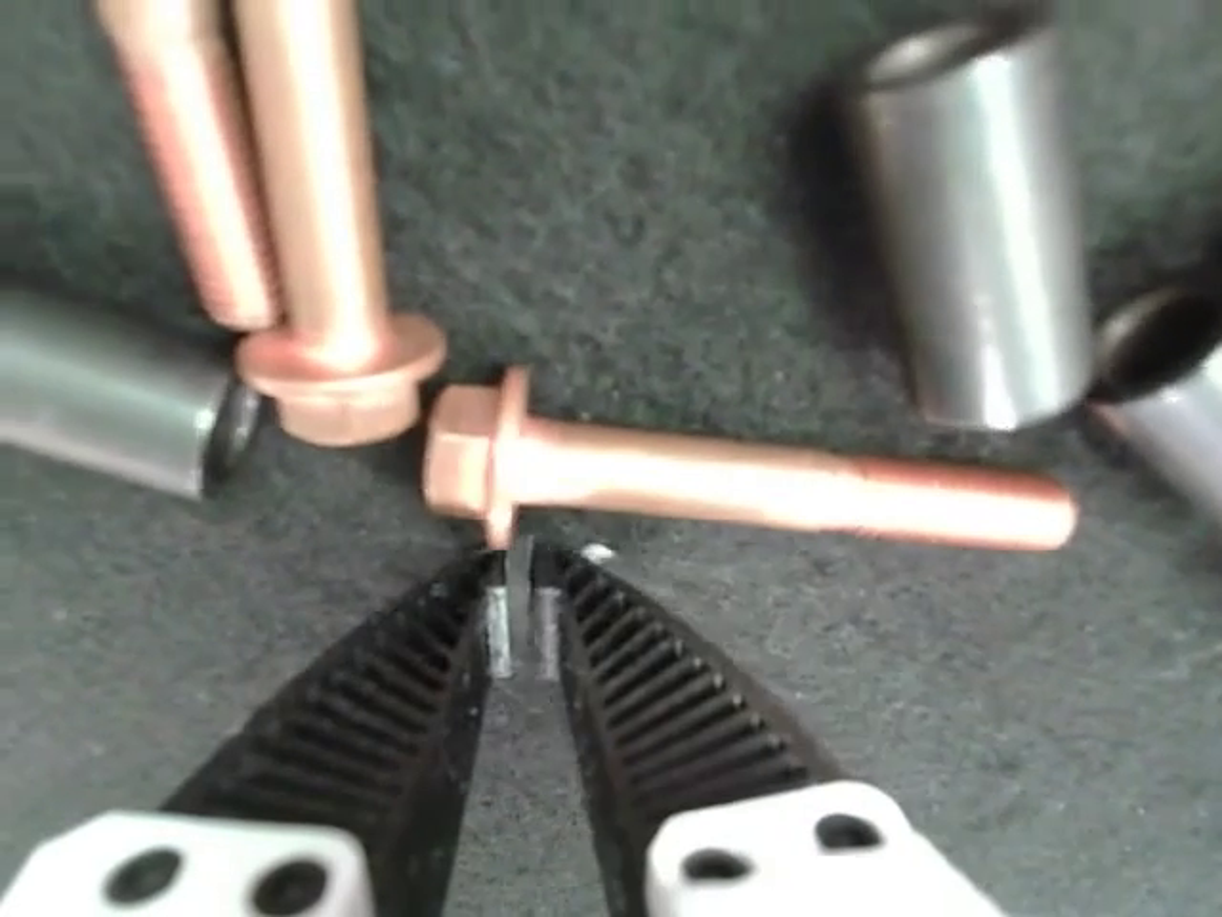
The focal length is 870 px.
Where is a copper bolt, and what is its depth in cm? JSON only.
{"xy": [172, 52], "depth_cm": 9.9}
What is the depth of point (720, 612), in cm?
16.2
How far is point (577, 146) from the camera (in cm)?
11.5
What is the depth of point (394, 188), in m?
0.12
